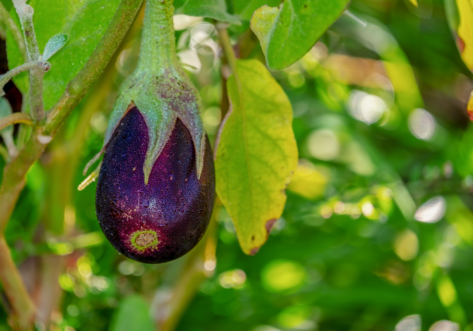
Q: How far is the green leaf at pixel (255, 153) from me, looking through this camera?
A: 48.3 centimetres.
Q: Is the point at (52, 187) further back in the scene than the point at (156, 21)?
A: Yep.
Q: Give an estimate of the distance between the purple eggplant fruit at pixel (155, 202) and the green leaf at pixel (255, 153).
A: 9.4 centimetres.
